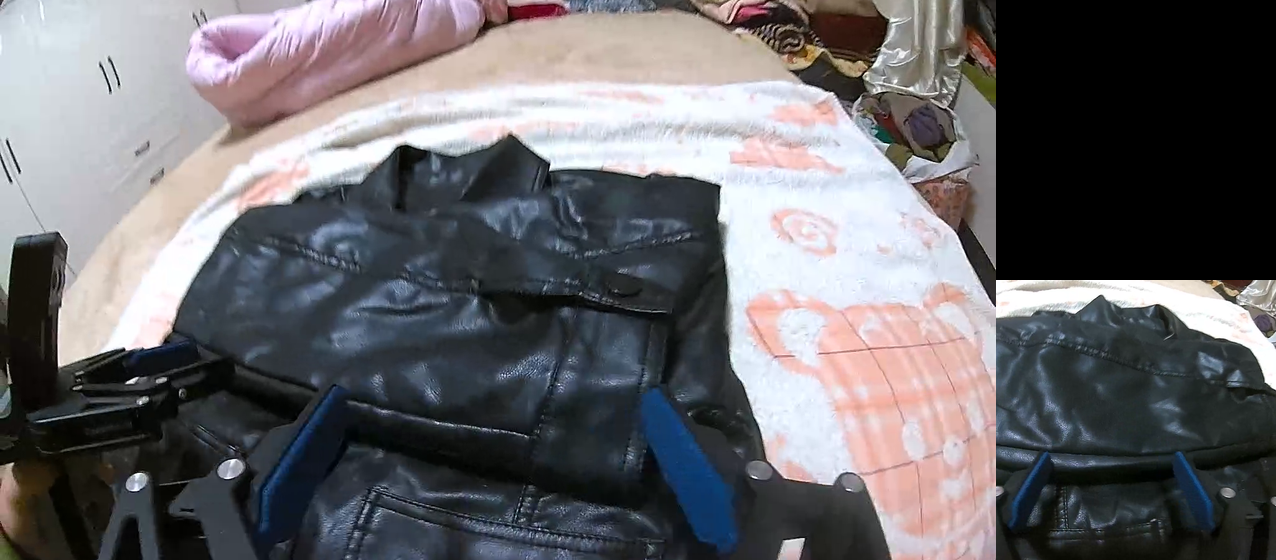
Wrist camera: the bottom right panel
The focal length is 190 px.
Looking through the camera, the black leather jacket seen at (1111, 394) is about 15.3 centimeters away.
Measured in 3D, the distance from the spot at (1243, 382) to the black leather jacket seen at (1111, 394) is 17.7 centimeters.
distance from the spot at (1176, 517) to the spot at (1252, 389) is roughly 18.4 centimeters
